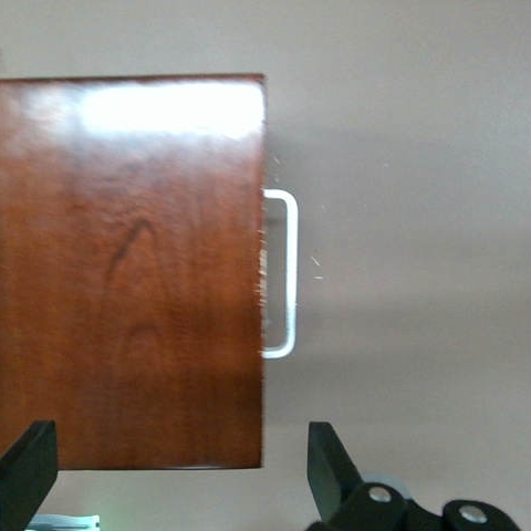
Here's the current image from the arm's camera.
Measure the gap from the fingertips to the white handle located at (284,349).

The white handle located at (284,349) sits 27.9 centimeters from the gripper's fingertips.

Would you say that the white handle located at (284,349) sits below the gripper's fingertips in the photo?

No.

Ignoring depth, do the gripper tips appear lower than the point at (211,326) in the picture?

Yes.

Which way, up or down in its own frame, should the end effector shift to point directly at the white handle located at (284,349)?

For pointing at the white handle located at (284,349), the required vertical shift in gripper coordinates is down.

